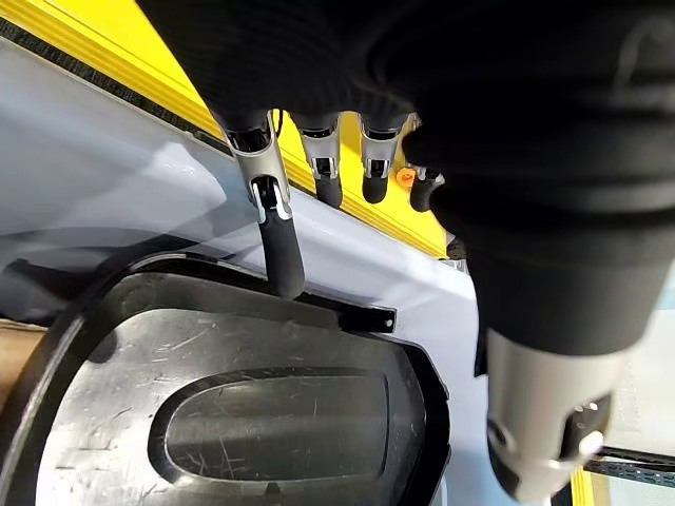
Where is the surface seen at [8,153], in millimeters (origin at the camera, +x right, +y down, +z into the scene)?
(-105, -37, 101)

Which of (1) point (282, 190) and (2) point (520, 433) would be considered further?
(1) point (282, 190)

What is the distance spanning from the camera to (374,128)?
13.6 centimetres

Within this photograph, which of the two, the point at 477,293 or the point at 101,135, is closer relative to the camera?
the point at 477,293

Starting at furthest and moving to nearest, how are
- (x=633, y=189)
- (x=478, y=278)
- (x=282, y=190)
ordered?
(x=282, y=190), (x=478, y=278), (x=633, y=189)

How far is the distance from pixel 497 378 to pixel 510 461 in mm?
22

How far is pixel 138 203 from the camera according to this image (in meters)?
0.129

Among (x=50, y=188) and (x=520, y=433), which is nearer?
(x=520, y=433)

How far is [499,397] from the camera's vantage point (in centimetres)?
7.1

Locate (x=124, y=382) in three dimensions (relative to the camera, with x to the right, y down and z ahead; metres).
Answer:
(-0.098, 0.049, 0.148)

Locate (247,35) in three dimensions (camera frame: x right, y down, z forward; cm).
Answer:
(-1.8, -4.4, 6.1)

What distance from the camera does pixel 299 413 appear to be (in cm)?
21.3

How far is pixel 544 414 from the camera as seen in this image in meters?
0.065

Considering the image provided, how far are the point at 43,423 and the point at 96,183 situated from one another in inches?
3.46

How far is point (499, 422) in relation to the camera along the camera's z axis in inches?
2.89

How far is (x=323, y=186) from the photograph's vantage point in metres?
0.180

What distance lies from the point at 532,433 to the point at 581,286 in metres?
0.036

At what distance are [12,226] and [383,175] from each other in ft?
0.548

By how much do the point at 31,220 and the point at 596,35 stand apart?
0.578ft

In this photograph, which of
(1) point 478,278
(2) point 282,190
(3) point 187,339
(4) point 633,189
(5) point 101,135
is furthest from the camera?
(3) point 187,339

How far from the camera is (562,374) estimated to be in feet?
0.195

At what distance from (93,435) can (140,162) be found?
0.114m

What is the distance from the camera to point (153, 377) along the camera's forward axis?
0.514 ft
